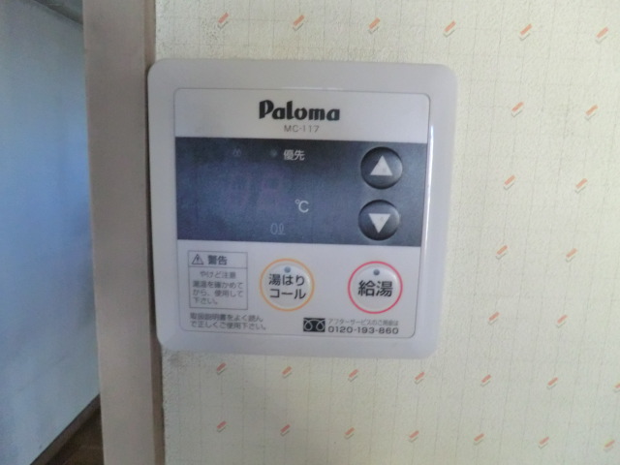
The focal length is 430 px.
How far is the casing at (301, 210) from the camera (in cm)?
17.1
